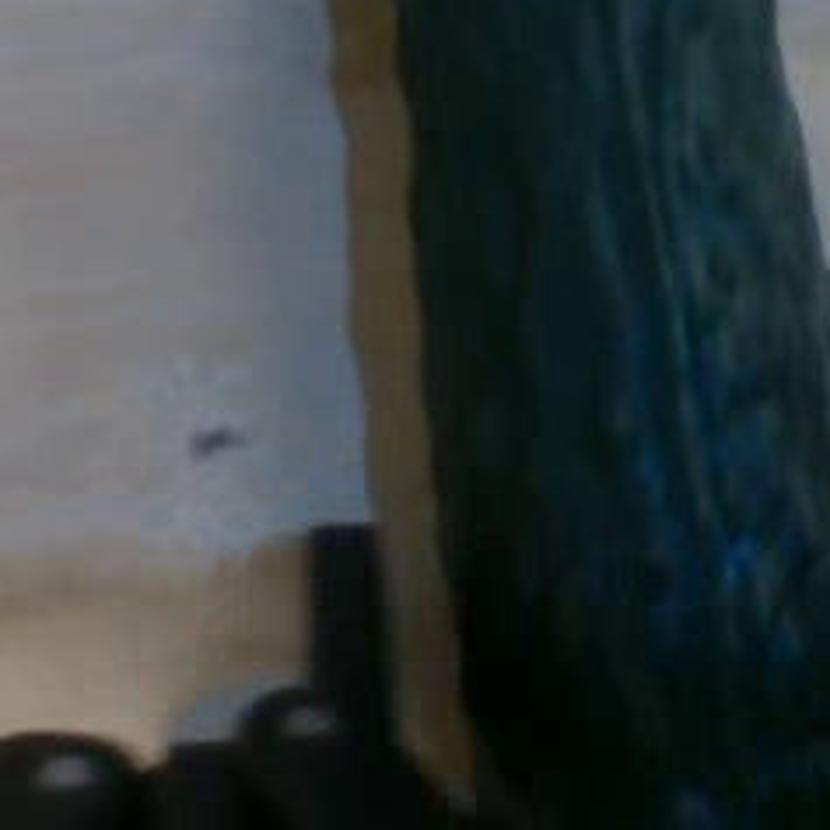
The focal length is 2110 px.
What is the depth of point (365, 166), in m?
0.221
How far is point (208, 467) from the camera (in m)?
0.214
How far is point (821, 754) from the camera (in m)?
0.166
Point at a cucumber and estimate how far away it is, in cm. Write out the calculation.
Pixel: (639, 372)
Endpoints: (416, 227), (803, 164)
Size in pixels = √((803 − 416)² + (227 − 164)²) = 392 px
True size ≈ 3.4 cm
Distance from the camera = focal length × true size / size in pixels = 2110 × 3.4 / 392 = 18.3 cm
